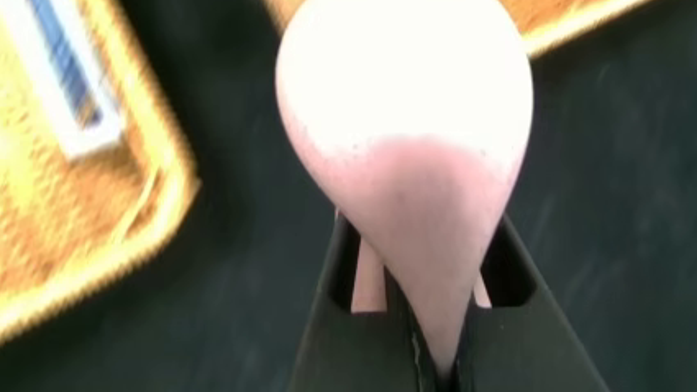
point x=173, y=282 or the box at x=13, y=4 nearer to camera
the box at x=13, y=4
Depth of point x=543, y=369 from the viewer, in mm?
71 mm
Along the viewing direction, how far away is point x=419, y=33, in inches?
3.0 in
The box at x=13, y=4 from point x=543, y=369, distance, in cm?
18.3 cm
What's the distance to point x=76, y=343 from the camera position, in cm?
22.3 cm
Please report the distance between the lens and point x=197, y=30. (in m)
0.250 m
